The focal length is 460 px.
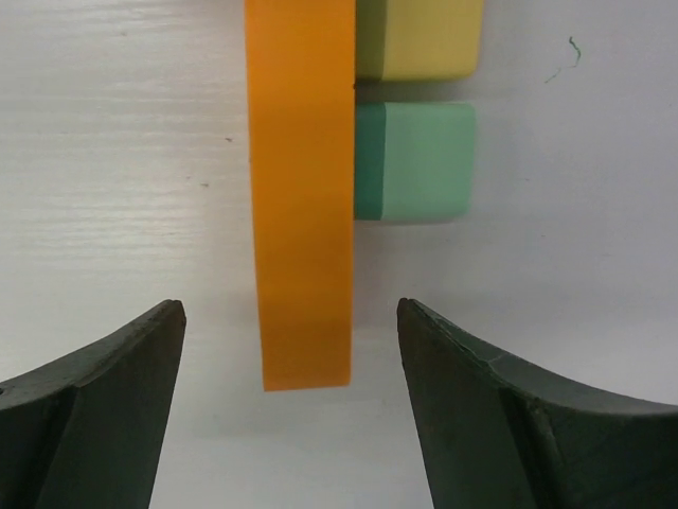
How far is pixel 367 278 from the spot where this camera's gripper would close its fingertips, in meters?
0.060

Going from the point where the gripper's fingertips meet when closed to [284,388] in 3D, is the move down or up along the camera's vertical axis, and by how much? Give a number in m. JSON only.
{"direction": "down", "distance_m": 0.030}

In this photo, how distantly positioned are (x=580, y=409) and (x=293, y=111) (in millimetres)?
105

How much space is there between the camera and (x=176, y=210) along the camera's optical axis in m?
0.184

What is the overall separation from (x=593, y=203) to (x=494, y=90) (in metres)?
0.065

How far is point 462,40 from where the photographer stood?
156mm

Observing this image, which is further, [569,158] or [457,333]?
[569,158]

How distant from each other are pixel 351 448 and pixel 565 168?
0.520 feet

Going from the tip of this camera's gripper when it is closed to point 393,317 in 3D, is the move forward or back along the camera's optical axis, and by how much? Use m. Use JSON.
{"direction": "forward", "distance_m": 0.059}

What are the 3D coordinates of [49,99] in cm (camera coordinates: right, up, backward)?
(-11.2, 6.0, -16.6)

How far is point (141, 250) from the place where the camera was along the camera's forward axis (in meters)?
0.187

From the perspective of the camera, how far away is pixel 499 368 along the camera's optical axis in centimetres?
9.2

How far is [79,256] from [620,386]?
0.255 metres

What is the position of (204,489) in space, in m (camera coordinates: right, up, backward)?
(-0.068, -0.118, -0.224)

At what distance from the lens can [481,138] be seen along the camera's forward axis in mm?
190

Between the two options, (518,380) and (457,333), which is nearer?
(518,380)

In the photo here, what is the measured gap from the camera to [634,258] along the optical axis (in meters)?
0.212

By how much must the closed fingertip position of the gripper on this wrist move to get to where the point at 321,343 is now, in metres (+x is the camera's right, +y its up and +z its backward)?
(0.010, -0.013, -0.009)

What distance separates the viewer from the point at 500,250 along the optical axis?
0.669 ft

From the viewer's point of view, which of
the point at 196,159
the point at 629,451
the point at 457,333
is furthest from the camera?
the point at 196,159

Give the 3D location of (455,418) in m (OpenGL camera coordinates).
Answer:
(0.024, -0.035, -0.100)

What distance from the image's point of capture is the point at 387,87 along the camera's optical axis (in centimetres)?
18.0

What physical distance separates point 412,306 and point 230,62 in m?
0.114

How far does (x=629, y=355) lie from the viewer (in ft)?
0.739

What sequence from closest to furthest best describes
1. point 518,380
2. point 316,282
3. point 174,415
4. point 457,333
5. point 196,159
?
1. point 518,380
2. point 457,333
3. point 316,282
4. point 196,159
5. point 174,415

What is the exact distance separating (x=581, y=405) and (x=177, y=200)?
15.8cm

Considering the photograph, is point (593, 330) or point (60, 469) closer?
point (60, 469)
